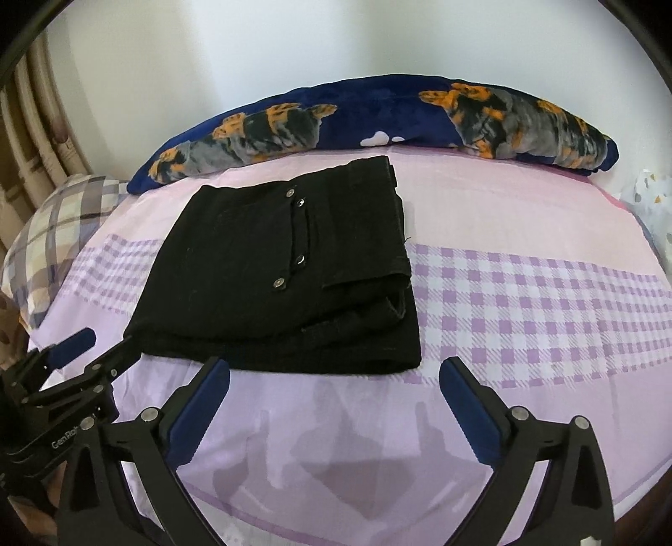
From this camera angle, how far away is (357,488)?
126 mm

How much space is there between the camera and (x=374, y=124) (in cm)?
34.8

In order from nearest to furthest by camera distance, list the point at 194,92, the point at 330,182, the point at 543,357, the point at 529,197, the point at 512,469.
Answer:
the point at 512,469
the point at 543,357
the point at 330,182
the point at 529,197
the point at 194,92

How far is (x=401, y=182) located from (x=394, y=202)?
143 mm

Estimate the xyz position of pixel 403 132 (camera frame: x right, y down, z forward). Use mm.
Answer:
(110, -244, 350)

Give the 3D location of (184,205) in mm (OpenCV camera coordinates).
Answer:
(-265, -141, 389)

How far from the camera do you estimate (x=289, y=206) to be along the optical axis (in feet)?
0.793

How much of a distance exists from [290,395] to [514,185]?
1.309 ft

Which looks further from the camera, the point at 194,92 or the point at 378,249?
the point at 194,92

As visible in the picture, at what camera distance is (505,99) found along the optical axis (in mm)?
268

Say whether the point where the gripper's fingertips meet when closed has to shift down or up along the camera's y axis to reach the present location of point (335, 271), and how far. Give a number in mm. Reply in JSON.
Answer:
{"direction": "up", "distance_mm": 46}

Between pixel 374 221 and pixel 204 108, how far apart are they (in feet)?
1.951

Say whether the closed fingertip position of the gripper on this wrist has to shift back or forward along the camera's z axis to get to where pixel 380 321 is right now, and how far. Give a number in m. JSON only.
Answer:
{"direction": "forward", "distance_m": 0.030}

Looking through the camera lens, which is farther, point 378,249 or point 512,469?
point 378,249

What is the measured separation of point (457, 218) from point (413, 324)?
16.2 centimetres

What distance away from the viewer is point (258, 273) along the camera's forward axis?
21.5cm

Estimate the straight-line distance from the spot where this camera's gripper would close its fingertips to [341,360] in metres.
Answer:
0.042

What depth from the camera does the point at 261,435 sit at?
0.509 feet

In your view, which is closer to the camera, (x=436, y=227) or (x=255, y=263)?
(x=255, y=263)

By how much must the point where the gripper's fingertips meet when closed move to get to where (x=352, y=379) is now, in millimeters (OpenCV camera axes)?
(12, 30, 45)

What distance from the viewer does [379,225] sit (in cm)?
19.3

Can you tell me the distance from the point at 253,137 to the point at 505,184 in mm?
419

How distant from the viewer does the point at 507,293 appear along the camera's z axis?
7.72 inches

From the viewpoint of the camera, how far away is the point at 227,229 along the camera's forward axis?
25.8 cm

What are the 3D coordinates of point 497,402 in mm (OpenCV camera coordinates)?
(56, 40, 70)

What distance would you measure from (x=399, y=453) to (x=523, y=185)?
1.302 feet

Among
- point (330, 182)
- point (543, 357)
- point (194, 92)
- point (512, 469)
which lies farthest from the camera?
point (194, 92)
